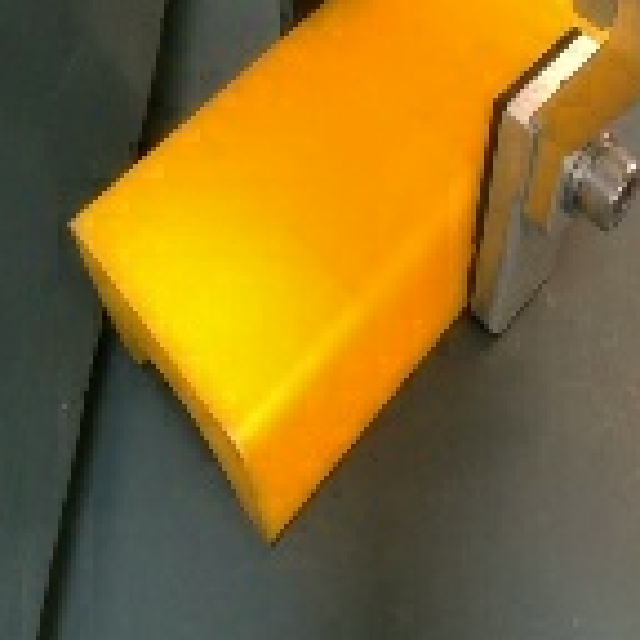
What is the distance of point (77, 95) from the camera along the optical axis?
0.15 metres

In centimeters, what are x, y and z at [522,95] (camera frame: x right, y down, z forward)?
(3.1, -2.6, 10.4)

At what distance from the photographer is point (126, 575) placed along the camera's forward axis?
4.78 inches

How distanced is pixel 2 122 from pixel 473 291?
92 mm

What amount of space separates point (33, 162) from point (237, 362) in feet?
0.20

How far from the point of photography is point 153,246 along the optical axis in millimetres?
113

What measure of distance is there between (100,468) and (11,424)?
1.9cm

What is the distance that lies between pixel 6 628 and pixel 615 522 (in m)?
0.10

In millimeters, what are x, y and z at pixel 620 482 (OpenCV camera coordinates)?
(53, 22, 120)

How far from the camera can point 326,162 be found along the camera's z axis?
0.12 metres

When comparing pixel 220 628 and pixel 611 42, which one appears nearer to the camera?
pixel 611 42

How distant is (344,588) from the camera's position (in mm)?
117

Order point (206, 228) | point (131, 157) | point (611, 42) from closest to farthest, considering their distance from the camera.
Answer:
point (611, 42) → point (206, 228) → point (131, 157)

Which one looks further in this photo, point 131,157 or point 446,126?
point 131,157

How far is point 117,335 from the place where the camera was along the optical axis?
0.471 ft

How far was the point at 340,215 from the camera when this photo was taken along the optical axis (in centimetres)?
11.3

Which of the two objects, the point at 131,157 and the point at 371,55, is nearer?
the point at 371,55

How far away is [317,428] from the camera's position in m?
0.11

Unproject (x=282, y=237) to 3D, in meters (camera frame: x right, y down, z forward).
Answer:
(-0.006, -0.010, 0.112)

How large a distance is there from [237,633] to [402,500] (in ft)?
0.11

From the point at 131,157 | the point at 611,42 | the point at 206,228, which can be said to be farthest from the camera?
the point at 131,157

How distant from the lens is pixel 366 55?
13.0 centimetres
